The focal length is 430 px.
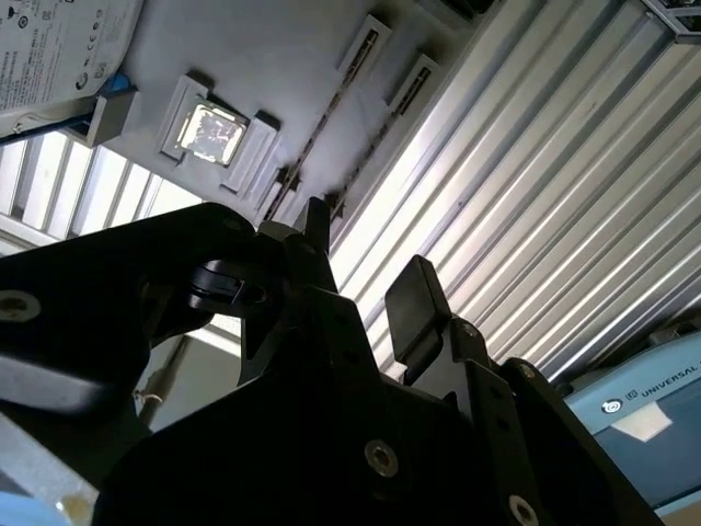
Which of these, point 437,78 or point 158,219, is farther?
point 437,78

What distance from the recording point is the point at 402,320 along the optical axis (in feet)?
0.462

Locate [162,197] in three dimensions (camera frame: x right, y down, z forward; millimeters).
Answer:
(-136, -47, 313)

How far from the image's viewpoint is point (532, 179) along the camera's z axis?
12.04 inches

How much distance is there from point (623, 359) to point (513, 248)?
0.165m

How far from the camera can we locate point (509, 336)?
375mm

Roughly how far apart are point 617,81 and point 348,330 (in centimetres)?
28.4

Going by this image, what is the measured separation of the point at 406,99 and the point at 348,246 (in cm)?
12.0

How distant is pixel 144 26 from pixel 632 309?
0.415 meters

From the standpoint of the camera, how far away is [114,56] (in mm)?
243

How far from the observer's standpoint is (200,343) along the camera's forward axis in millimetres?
394

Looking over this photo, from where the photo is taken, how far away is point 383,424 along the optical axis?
68 millimetres

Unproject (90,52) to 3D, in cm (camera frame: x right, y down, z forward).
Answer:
(-13.3, -10.8, 22.0)

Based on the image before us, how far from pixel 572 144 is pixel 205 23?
24.7cm

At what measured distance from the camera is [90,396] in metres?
0.062

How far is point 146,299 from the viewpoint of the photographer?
83mm

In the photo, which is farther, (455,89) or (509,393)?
(455,89)

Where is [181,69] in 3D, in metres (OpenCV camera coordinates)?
(-0.103, -0.118, 0.263)

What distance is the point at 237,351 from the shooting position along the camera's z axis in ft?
1.246

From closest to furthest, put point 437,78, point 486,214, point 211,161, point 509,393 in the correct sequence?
point 509,393 < point 437,78 < point 211,161 < point 486,214

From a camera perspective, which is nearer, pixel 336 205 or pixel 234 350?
pixel 336 205

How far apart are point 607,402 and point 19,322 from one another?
1.337ft

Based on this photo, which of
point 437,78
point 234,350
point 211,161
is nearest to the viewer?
point 437,78
